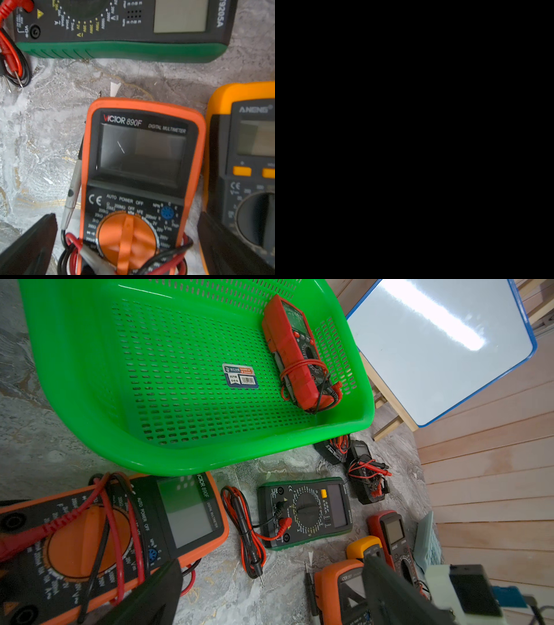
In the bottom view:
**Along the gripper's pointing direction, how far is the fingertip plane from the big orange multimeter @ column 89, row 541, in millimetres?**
Roughly 26 millimetres.

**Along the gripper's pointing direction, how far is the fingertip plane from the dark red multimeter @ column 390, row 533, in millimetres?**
Roughly 195 millimetres.

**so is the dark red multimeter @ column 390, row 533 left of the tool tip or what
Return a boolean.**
False

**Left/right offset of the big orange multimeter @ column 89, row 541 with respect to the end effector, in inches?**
Left: 4.6 inches.

